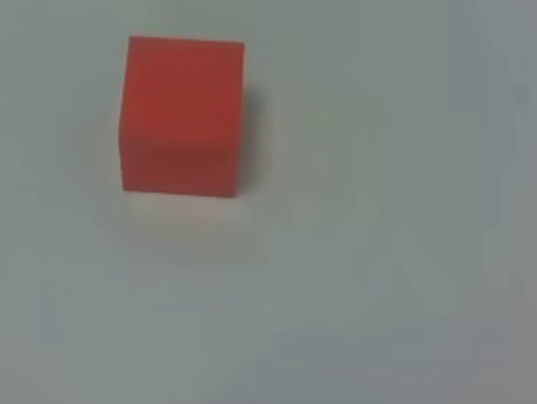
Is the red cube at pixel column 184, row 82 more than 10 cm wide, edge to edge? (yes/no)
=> no
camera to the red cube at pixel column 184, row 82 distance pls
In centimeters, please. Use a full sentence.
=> The estimated depth of the red cube at pixel column 184, row 82 from the camera is 37 cm.
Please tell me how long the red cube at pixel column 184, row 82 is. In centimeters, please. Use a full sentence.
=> Judging from the image, the red cube at pixel column 184, row 82 is about 6 cm long.
